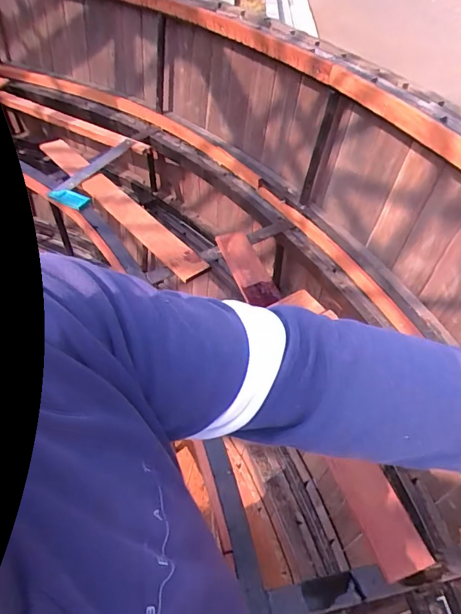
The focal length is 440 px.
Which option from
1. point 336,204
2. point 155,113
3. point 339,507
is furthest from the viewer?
point 155,113

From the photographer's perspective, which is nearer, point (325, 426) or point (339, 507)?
point (325, 426)

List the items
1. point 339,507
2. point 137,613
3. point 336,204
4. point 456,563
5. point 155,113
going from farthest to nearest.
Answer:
point 155,113, point 339,507, point 336,204, point 456,563, point 137,613

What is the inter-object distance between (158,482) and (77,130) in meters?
1.25

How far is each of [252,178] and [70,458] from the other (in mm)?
958

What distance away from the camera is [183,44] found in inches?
46.69

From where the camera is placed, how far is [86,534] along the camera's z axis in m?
0.22

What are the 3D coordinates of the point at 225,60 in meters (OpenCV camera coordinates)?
(-0.012, -0.612, 1.091)

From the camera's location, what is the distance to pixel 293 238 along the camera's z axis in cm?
98.3

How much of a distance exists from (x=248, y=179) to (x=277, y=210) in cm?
12.7

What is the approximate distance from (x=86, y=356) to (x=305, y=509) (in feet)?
3.29

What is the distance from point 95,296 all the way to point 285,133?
2.858ft

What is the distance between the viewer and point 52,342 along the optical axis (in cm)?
24.6

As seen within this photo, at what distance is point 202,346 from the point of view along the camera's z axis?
0.991 ft

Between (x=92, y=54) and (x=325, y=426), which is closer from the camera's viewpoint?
(x=325, y=426)

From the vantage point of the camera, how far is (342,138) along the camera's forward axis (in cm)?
86.1

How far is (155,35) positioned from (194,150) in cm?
34.0

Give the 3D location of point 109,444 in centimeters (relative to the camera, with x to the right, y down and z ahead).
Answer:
(-7.2, 8.1, 25.9)

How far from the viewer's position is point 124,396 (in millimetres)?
278

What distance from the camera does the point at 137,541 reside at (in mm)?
253

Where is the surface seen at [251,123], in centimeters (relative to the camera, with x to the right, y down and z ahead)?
(5.2, -45.9, 109.8)

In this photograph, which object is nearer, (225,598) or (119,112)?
(225,598)

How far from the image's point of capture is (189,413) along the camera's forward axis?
1.029 ft
